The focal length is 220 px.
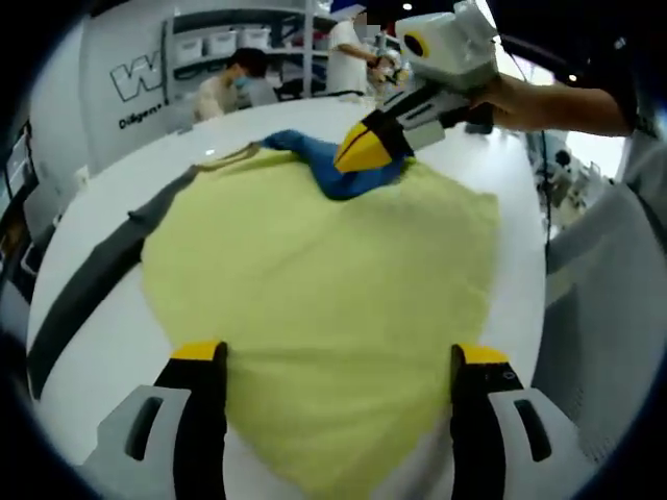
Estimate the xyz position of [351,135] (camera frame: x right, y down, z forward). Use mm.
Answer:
(13, -107, 188)

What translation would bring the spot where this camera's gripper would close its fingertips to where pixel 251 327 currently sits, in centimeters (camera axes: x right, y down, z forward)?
(-5.2, -0.1, 0.4)

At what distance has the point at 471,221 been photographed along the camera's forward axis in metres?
0.223

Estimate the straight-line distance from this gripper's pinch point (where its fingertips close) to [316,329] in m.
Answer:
0.013

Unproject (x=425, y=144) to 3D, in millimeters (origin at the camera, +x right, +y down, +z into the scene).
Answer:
(72, -87, 157)

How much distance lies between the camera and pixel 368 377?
109 millimetres

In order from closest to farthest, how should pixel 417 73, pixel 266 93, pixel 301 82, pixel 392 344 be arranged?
pixel 392 344 < pixel 417 73 < pixel 266 93 < pixel 301 82

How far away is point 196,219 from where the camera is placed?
20.3 centimetres

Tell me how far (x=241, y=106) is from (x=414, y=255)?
2.156m

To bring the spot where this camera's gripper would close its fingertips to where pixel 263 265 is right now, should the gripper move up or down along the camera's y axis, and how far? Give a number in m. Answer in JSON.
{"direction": "up", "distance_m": 0.039}

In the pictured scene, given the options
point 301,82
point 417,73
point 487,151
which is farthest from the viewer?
point 301,82

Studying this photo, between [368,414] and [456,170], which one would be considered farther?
[456,170]

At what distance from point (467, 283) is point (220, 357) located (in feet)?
0.590

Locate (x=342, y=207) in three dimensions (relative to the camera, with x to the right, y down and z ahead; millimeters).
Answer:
(4, -43, 224)

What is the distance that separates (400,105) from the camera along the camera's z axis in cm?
16.5

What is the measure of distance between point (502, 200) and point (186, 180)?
0.495 m

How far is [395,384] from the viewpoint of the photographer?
4.17 inches

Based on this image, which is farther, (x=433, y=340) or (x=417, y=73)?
(x=417, y=73)

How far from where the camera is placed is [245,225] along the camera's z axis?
0.199 m

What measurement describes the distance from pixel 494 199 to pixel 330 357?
0.321m

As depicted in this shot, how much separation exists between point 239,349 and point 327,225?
0.130 metres

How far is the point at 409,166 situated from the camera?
321mm

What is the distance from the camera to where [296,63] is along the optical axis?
6.953 feet

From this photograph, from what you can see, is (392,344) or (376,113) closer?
(392,344)

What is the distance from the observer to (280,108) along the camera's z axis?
30.74 inches

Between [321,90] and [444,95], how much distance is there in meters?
2.918

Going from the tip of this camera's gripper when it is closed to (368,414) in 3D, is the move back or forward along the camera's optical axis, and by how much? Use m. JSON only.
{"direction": "back", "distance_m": 0.030}
